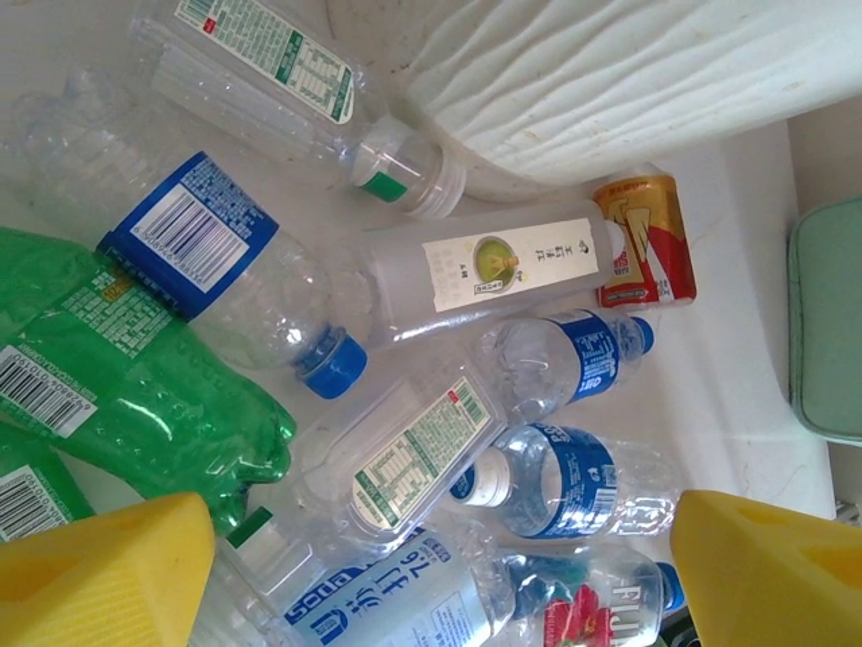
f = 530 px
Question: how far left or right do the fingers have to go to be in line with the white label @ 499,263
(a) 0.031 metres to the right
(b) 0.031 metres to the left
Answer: a

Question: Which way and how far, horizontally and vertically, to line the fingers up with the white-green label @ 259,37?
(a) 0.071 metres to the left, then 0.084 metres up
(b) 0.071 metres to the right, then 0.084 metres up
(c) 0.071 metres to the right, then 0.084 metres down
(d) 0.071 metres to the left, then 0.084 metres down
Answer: a

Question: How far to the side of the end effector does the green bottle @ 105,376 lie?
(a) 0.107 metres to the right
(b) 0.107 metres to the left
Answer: b

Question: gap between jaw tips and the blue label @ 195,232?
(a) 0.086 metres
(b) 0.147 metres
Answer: b

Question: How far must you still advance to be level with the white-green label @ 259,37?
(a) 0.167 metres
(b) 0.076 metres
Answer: a

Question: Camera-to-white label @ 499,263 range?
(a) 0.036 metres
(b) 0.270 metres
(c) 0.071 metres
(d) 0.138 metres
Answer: b

